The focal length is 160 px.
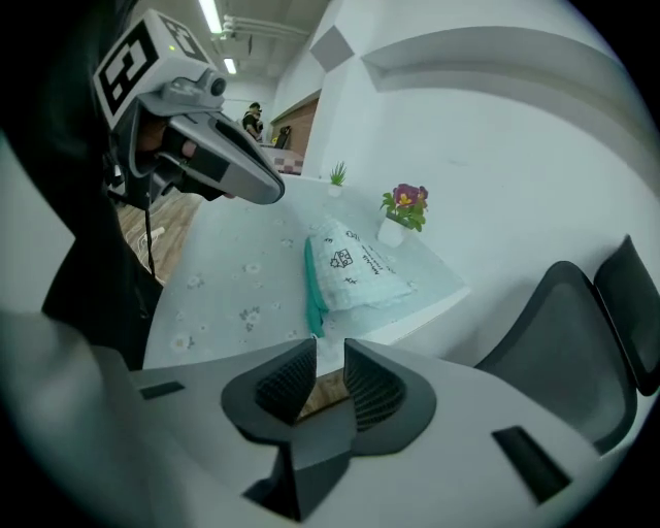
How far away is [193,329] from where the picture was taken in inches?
5.00

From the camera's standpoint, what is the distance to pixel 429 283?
1.022 ft

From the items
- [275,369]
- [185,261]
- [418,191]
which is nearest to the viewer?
[275,369]

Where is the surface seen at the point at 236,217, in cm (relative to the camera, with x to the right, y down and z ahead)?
(-20.0, -9.7, 30.1)

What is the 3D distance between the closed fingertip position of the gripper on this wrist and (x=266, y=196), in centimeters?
11.7

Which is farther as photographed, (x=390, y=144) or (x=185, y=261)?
(x=390, y=144)

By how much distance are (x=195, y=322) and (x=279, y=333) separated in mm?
97

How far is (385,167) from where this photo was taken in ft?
2.123

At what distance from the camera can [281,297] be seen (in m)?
0.194

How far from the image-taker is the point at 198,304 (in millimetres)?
148

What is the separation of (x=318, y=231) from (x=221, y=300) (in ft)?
0.570

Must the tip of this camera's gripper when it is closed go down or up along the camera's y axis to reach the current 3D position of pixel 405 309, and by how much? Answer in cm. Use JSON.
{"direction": "down", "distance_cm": 2.5}

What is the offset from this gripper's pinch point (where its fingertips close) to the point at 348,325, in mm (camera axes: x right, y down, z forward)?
(31, 28, 82)

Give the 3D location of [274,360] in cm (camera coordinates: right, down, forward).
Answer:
(-2.8, 5.1, 7.0)

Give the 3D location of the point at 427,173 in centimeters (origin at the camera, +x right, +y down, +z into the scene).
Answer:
(36.3, -32.6, 47.4)

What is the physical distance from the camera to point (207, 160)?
0.255ft

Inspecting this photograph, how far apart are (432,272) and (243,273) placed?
40.7 cm

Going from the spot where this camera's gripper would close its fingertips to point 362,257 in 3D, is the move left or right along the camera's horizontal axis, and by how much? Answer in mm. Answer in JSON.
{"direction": "right", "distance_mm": 52}

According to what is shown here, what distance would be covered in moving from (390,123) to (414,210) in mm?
623

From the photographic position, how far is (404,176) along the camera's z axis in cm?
56.3

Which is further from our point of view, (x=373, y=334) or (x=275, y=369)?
(x=373, y=334)

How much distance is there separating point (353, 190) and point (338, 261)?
67.9 centimetres

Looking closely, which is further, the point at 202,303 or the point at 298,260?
the point at 298,260

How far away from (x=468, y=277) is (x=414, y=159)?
19.12 inches

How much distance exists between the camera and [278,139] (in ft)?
7.714

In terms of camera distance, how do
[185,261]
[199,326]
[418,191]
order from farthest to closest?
[418,191] → [185,261] → [199,326]

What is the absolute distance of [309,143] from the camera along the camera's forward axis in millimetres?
961
